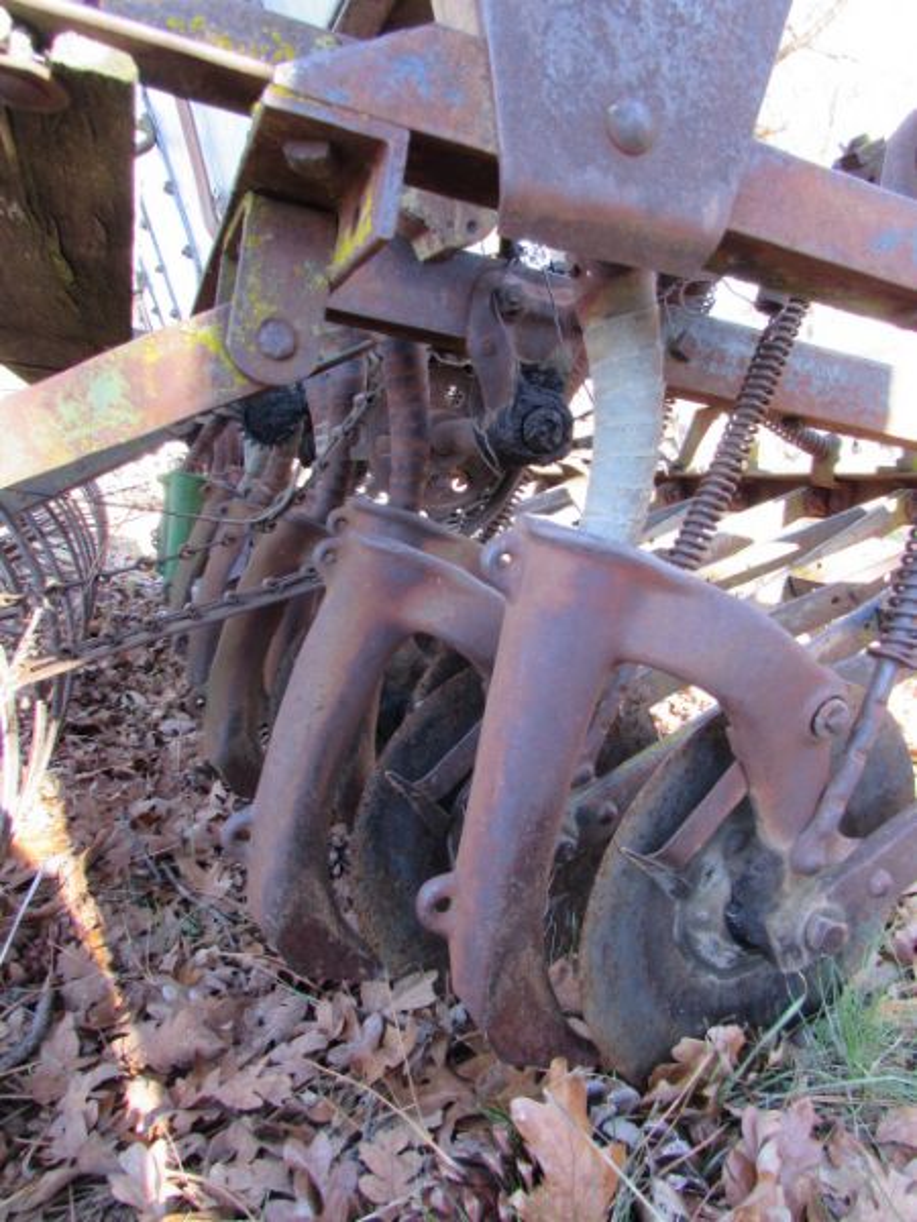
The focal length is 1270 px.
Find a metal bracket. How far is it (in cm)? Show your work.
Pixel: (280, 290)
Endpoints: (272, 383), (288, 204)
Apparent size = √((288 − 272)² + (383 − 204)²) = 180 px
True size ≈ 13.2 cm
Distance = focal length × true size ÷ apparent size = 1270 × 13.2 ÷ 180 = 93.1 cm
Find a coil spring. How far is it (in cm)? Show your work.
Pixel: (738, 436)
Endpoints: (683, 567), (797, 298)
Apparent size = √((797 − 683)² + (567 − 298)²) = 292 px
True size ≈ 26.0 cm
Distance = focal length × true size ÷ apparent size = 1270 × 26.0 ÷ 292 = 113.1 cm
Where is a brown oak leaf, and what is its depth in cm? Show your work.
Pixel: (565, 1153)
Endpoints: (553, 1062), (577, 1220)
Apparent size = √((577 − 553)² + (1220 − 1062)²) = 160 px
True size ≈ 11.5 cm
Distance = focal length × true size ÷ apparent size = 1270 × 11.5 ÷ 160 = 91.3 cm
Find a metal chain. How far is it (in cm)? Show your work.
Pixel: (168, 626)
Endpoints: (17, 679), (318, 577)
Apparent size = √((318 − 17)² + (679 − 577)²) = 318 px
True size ≈ 34.3 cm
Distance = focal length × true size ÷ apparent size = 1270 × 34.3 ÷ 318 = 137.0 cm
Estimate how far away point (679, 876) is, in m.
1.004
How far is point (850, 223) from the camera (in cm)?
93.6
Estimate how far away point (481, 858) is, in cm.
92.3
